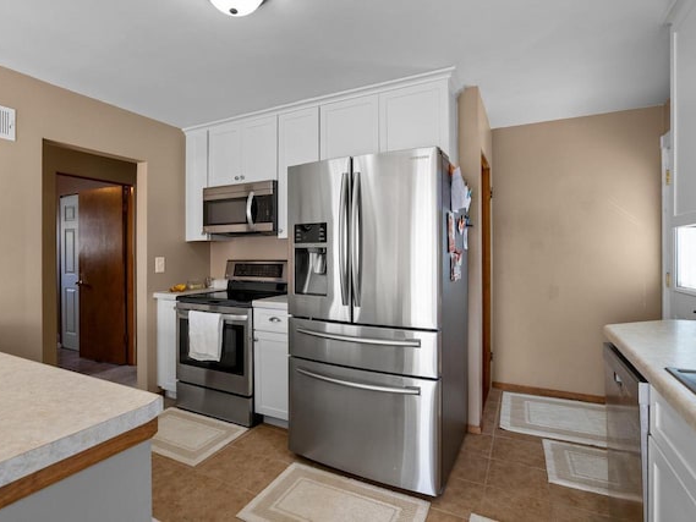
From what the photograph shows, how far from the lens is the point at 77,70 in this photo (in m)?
2.40

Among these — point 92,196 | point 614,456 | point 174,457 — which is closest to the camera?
point 614,456

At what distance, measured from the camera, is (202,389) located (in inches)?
117

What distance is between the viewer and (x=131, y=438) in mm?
811

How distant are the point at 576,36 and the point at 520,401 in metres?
2.72

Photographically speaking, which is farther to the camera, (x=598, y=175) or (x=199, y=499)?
(x=598, y=175)

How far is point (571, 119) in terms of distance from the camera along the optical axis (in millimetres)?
3420

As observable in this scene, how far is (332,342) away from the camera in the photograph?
86.6 inches

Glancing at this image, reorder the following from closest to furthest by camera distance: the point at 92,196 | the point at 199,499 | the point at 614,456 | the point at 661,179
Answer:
the point at 614,456 → the point at 199,499 → the point at 661,179 → the point at 92,196

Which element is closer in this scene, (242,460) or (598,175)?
(242,460)

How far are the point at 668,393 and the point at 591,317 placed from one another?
2.63 meters

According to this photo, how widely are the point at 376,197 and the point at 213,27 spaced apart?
1.22 meters

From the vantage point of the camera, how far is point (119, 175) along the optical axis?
4.03 metres

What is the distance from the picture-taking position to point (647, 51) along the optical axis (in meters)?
2.33

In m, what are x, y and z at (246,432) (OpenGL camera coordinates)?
(-0.73, -1.23, -2.73)

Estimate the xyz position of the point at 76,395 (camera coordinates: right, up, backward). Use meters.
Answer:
(-0.64, -0.32, -0.88)

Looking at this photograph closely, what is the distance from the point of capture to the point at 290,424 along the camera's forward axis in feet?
7.82

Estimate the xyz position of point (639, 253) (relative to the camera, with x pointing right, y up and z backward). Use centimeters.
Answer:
(238, 6, -325)

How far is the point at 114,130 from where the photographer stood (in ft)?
9.75

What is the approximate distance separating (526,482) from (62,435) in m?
2.32

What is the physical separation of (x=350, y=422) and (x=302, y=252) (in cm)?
103

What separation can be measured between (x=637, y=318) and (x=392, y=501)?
2616mm

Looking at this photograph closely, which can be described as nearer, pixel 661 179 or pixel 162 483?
pixel 162 483
